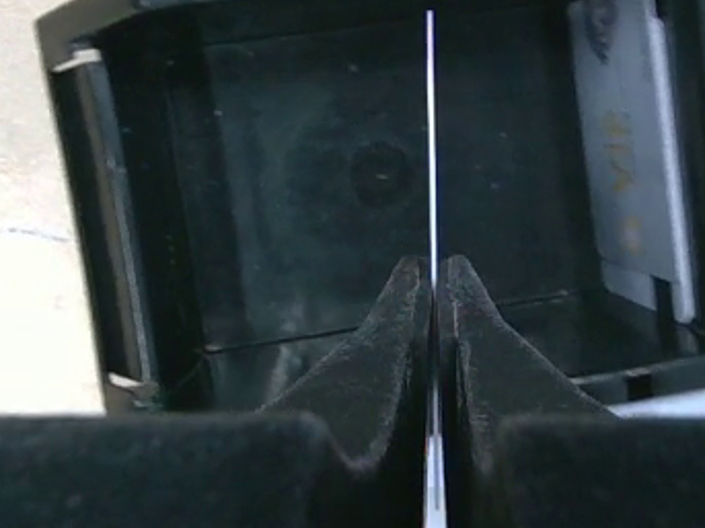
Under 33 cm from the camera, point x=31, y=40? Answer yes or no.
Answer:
Yes.
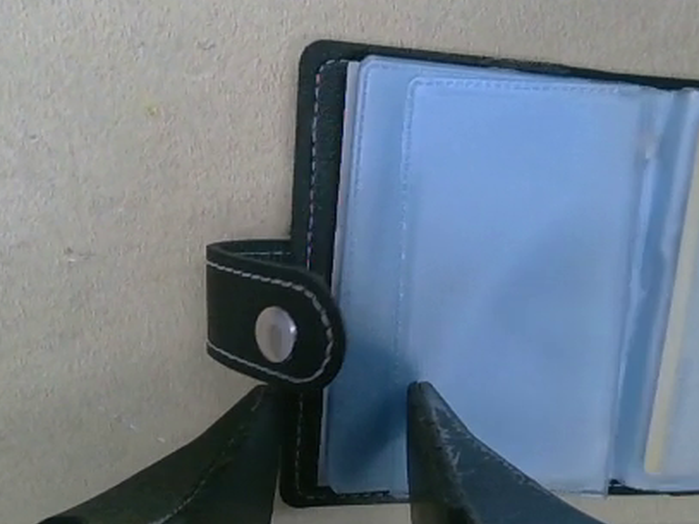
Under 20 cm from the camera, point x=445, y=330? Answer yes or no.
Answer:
Yes.
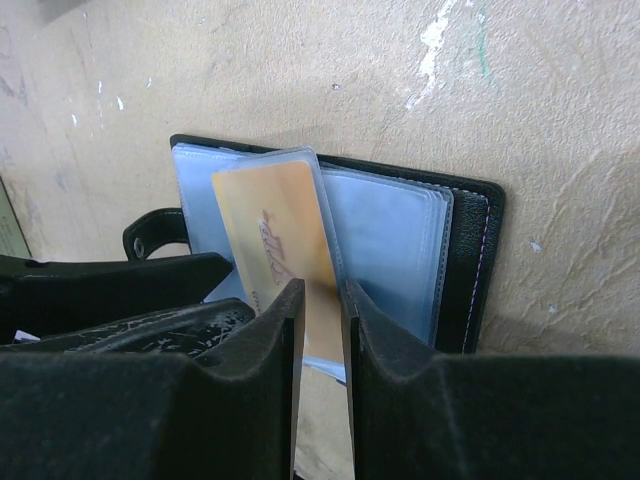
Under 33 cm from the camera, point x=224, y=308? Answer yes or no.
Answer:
Yes.
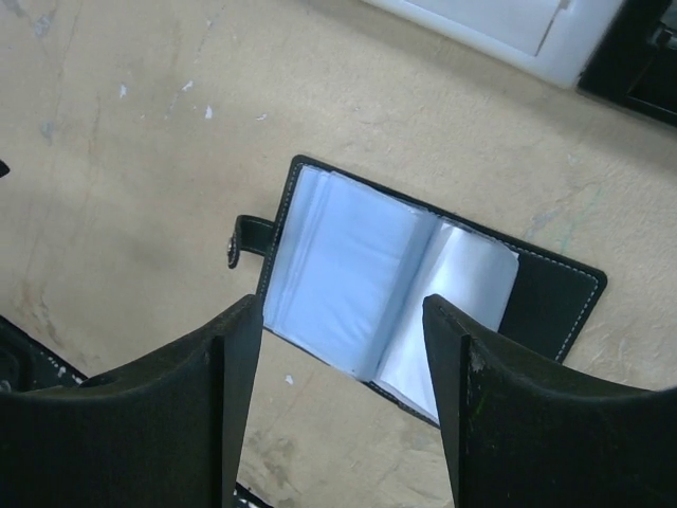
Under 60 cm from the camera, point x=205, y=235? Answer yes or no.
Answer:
Yes.
